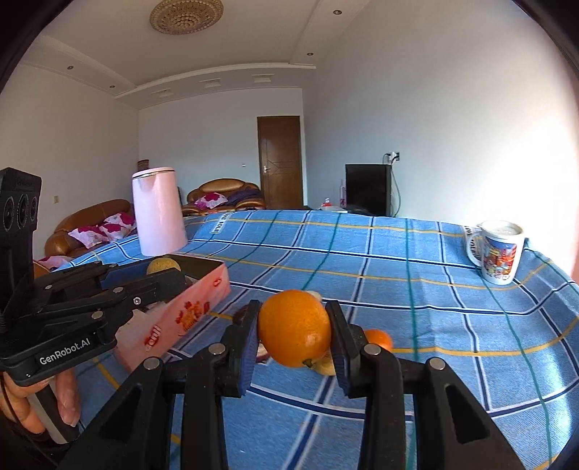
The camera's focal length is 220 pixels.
Determine whether pixel x=392, y=361 is positioned at a distance of less than 30 millimetres from the camera. True or false?
Answer: false
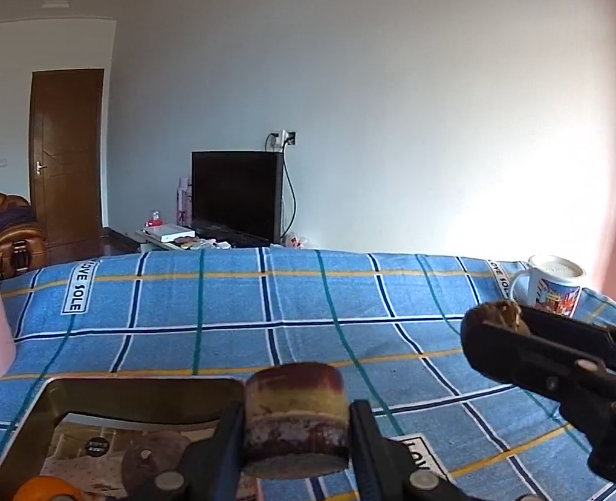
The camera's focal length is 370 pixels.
Determine whether pixel x=146, y=206 is positioned at a distance of less than 5000 millimetres from the camera. True or false?
Answer: true
